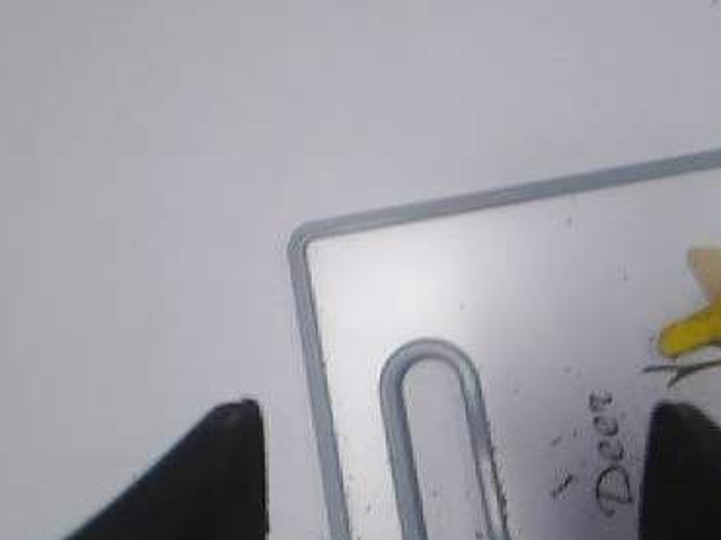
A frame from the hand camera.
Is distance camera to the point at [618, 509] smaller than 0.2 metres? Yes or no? No.
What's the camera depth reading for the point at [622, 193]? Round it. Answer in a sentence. It's roughly 0.38 metres from the lens.
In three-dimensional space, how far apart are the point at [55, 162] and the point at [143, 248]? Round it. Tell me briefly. About 0.05 metres, straight-line.
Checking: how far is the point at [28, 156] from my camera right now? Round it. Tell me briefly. Roughly 0.42 metres.
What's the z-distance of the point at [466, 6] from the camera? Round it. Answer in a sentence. That's 0.40 metres.
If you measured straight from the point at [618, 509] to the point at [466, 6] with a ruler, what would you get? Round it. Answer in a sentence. That's roughly 0.21 metres.
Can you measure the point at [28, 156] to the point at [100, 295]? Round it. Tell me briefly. approx 0.07 metres
